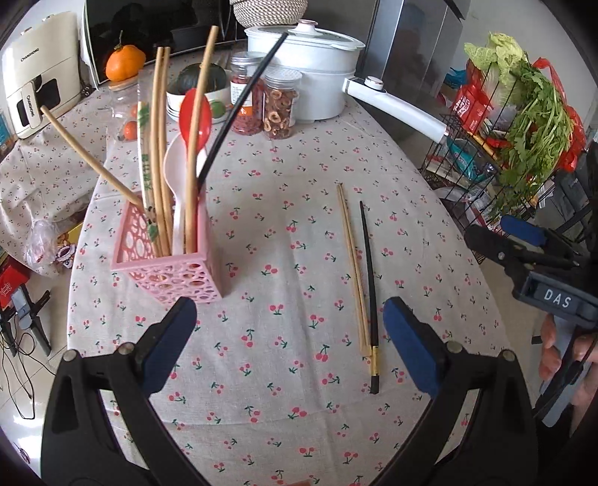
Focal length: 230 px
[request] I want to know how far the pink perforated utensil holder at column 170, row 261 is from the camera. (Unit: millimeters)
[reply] About 136 mm.
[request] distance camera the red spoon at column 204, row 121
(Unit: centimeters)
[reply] Looks like 14.1 cm.
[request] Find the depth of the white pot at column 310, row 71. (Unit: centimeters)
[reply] The white pot at column 310, row 71 sits about 31.0 cm away.
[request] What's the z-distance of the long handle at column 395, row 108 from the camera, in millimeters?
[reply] Roughly 329 mm.
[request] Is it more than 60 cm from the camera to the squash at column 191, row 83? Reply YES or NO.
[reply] NO
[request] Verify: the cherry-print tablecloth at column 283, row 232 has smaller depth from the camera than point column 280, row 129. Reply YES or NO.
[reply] YES
